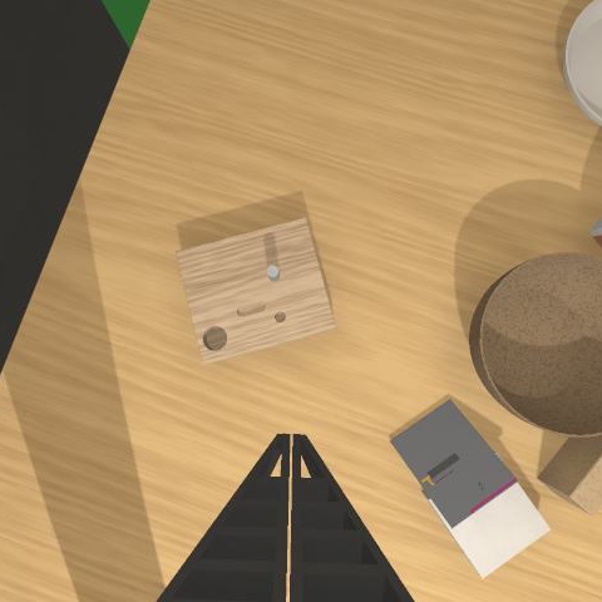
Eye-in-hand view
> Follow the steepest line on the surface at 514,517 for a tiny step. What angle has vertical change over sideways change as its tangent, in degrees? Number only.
0
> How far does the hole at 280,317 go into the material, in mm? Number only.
6
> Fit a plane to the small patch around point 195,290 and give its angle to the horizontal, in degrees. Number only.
0
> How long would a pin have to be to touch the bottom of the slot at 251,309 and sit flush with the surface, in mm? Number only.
4
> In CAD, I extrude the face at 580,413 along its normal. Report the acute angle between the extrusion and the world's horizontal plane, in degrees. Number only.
21
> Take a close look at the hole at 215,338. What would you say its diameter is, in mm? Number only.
23
